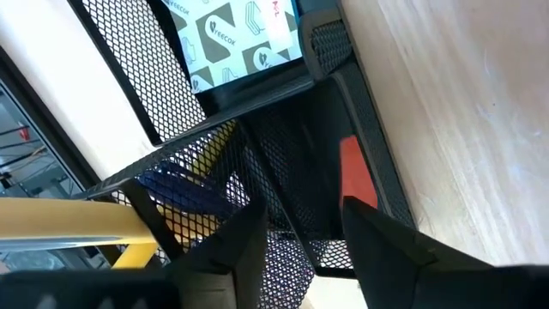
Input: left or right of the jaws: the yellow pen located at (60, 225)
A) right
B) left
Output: B
